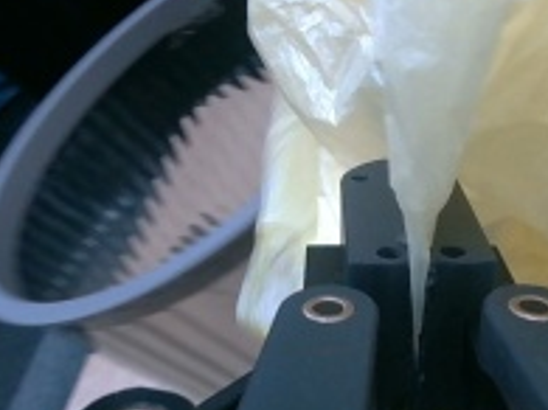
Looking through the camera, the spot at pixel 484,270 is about 79 mm away.
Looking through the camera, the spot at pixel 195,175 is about 359 mm away.
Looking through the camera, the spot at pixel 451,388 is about 84 mm away.
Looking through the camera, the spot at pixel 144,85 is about 348 mm away.
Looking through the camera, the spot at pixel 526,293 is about 75 mm away.
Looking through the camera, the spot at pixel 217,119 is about 363 mm away.
